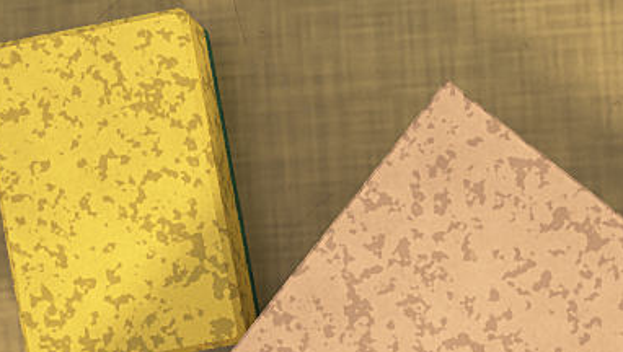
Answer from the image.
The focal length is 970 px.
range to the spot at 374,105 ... 302 millimetres
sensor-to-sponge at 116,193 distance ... 278 millimetres
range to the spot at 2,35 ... 316 millimetres
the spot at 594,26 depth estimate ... 295 millimetres
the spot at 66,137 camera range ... 281 millimetres
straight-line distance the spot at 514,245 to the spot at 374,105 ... 76 millimetres
